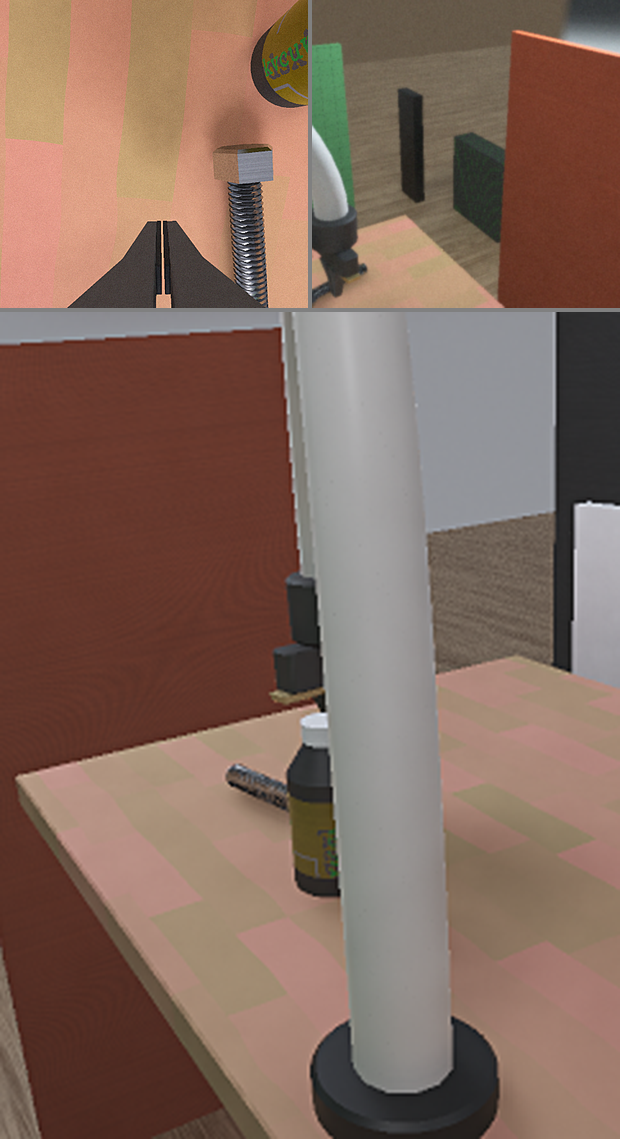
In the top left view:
(1) What's the offset between my fingertips and the bolt, per axis of my own frame (m)? Just the number. Count left and up and forward as positive.
Solution: [-0.05, 0.00, 0.02]
